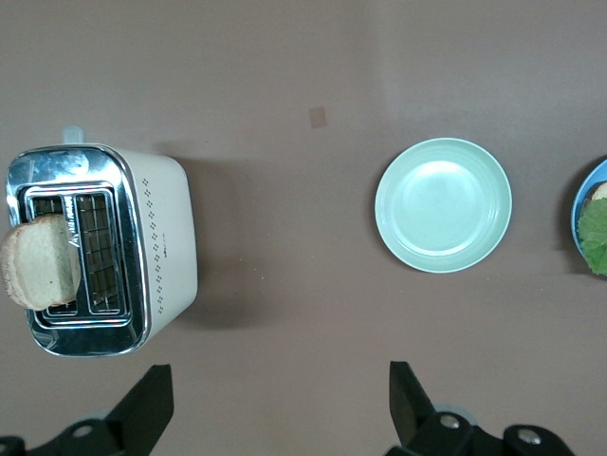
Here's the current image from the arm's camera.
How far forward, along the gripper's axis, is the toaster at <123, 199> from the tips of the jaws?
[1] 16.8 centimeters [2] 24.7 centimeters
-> 2
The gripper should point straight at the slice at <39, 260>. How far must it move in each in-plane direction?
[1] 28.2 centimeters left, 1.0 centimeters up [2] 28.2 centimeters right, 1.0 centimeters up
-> 1
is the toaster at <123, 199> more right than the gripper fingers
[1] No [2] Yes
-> 1
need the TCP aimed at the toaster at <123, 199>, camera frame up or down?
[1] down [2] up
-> 2
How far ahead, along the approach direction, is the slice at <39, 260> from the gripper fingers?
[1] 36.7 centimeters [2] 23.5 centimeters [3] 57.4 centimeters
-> 2
